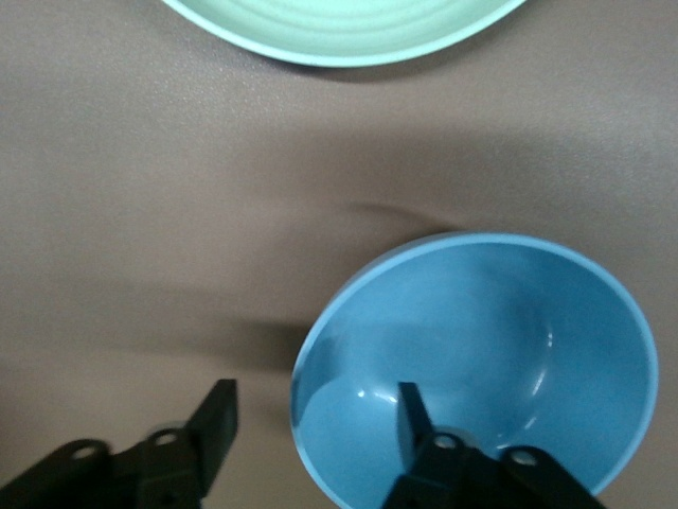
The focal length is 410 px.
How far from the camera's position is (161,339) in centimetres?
20.4

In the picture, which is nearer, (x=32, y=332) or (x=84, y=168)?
(x=84, y=168)

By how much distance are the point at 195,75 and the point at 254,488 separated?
216mm

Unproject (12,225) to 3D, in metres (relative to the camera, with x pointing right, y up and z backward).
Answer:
(-0.152, 0.015, -0.187)

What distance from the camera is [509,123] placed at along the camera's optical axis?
17.2cm

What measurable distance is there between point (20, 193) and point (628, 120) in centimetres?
26.7

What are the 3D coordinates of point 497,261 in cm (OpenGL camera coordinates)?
(6.6, -0.1, -17.3)

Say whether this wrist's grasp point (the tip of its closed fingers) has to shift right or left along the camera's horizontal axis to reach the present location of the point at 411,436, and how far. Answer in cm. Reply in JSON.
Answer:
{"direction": "right", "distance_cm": 3.1}

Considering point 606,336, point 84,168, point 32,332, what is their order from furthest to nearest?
1. point 32,332
2. point 84,168
3. point 606,336

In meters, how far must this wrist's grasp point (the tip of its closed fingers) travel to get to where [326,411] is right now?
0.01

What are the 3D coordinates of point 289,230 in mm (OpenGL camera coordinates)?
(-24, 13, -187)

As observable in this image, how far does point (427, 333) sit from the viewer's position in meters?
0.19

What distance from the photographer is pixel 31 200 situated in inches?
7.22

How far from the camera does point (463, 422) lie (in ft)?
0.66

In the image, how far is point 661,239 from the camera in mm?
187

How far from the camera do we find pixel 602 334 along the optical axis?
0.16 meters

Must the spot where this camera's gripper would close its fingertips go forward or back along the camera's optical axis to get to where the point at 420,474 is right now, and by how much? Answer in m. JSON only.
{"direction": "back", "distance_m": 0.070}

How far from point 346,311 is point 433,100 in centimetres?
9.6

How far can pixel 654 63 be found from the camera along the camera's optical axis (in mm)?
165

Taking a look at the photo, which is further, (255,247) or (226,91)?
(255,247)

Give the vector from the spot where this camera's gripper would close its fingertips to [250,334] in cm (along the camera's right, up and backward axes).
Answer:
(-3.5, 2.5, -3.9)

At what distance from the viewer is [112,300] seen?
0.650 ft

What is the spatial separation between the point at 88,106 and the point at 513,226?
19.1 centimetres

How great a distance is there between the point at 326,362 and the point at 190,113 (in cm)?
12.1

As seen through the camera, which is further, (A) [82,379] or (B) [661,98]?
(A) [82,379]

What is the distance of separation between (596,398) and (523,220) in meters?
0.08

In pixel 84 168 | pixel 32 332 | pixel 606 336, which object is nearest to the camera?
pixel 606 336
